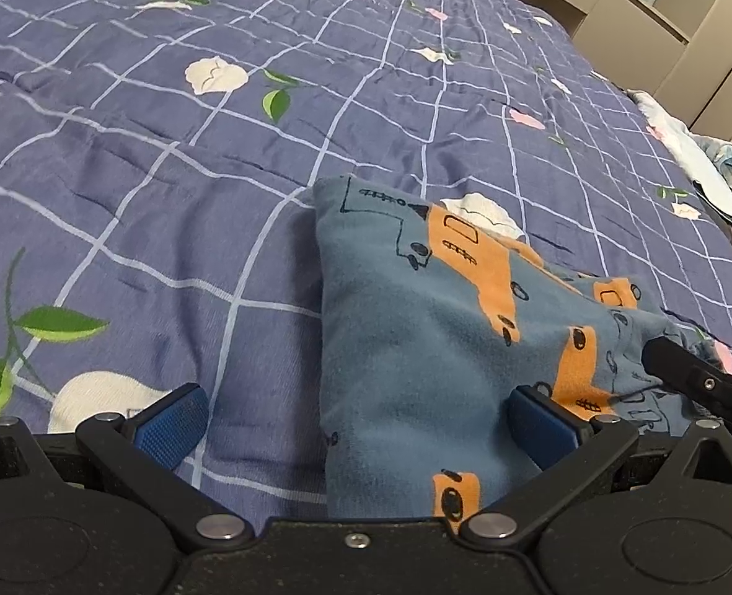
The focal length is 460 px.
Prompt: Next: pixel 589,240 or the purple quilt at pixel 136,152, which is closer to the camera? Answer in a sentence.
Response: In the depth comparison of pixel 589,240 and the purple quilt at pixel 136,152, the closer one is the purple quilt at pixel 136,152.

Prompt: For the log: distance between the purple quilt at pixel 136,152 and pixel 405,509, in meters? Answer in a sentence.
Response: The actual distance between the purple quilt at pixel 136,152 and pixel 405,509 is close to 0.197 m.

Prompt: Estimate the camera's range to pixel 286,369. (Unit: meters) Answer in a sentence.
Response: The estimated depth of pixel 286,369 from the camera is 0.158 m.

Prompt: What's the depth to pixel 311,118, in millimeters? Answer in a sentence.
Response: The estimated depth of pixel 311,118 from the camera is 275 mm.

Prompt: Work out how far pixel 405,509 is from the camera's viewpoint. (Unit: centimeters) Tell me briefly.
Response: Pixel 405,509 lies at roughly 10.5 cm from the camera.

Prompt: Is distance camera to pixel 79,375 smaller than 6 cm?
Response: No

